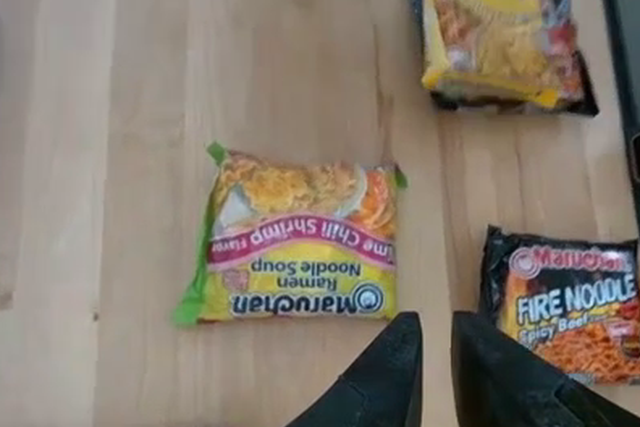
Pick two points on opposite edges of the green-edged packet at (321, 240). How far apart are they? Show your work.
Actual size ~ 12.4 cm
Edges: (200, 234), (395, 245)
Size in the image = sqrt((395 - 200)**2 + (245 - 234)**2) = 195 px
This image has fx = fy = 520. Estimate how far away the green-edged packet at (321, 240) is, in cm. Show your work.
Depth = focal length * actual size / size in the image = 520 * 12.4 / 195 = 33.1 cm
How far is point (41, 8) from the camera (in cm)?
34.4
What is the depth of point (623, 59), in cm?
48.8
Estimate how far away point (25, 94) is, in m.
0.330
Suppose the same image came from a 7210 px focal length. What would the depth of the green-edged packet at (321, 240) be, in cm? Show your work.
Depth = focal length * actual size / size in the image = 7210 * 12.4 / 195 = 458.5 cm
